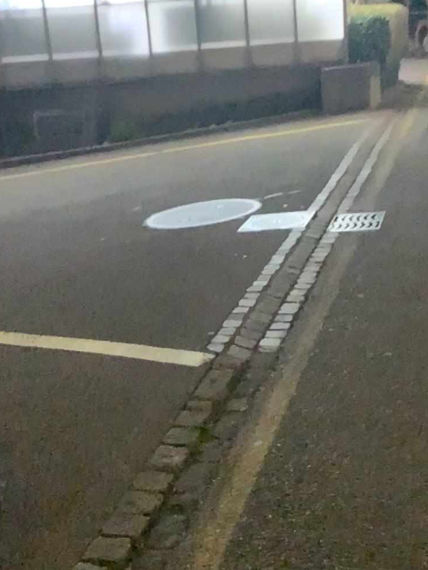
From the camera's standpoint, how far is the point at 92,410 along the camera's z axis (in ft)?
12.5

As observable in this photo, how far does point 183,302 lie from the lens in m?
4.96

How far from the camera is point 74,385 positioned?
161 inches

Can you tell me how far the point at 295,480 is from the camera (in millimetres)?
3143

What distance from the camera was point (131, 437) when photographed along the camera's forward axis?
358 centimetres

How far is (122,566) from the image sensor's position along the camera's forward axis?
275 centimetres

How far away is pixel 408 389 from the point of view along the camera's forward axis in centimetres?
373

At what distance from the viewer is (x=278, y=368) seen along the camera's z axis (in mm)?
4124
